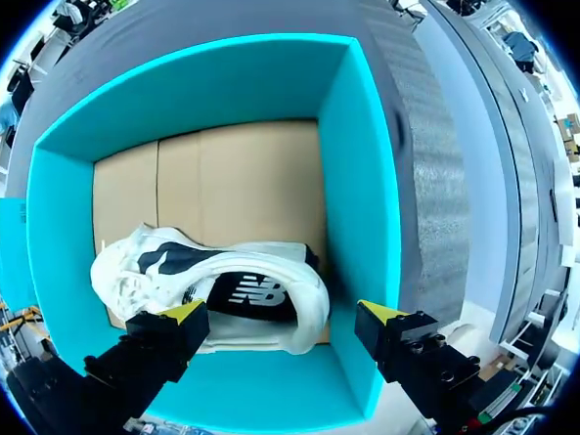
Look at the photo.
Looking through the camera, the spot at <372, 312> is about 8.7cm away.
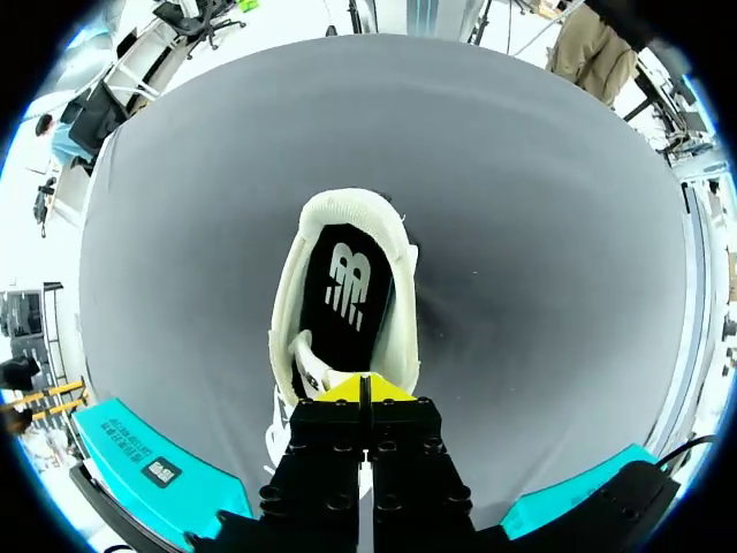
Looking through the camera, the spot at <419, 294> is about 20.7cm away.
